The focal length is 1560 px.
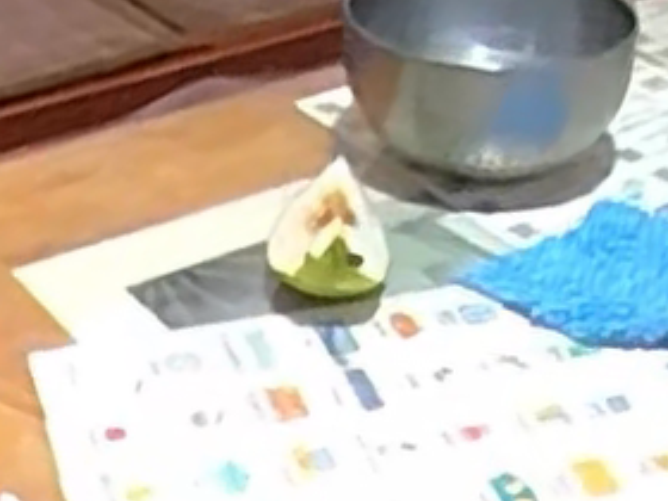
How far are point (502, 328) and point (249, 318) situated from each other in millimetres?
113

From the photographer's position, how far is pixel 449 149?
818mm

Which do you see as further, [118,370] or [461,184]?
[461,184]

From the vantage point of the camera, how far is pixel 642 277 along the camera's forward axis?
0.708 m

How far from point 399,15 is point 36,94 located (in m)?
0.410

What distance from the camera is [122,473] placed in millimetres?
606

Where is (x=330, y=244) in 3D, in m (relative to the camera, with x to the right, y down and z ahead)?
(-0.002, -0.003, 0.680)

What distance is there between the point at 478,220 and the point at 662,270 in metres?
0.110

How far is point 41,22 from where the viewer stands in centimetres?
134.6

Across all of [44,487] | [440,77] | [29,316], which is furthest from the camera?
[440,77]

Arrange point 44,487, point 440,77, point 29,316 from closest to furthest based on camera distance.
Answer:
1. point 44,487
2. point 29,316
3. point 440,77

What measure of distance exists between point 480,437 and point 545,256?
5.52 inches

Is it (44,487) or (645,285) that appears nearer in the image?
(44,487)

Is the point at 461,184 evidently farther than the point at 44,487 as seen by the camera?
Yes

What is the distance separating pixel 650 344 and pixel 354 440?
0.146 meters

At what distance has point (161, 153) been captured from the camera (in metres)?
0.827

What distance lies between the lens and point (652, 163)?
827mm

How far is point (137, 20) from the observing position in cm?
134.7

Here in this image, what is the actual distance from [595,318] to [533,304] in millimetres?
29

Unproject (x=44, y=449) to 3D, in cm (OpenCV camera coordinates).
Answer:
(-11.4, 7.9, 61.5)

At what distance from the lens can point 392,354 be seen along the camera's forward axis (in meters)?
0.676

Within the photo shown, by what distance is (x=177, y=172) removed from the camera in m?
0.813

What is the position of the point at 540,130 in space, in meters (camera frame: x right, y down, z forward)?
(0.105, -0.061, 0.793)
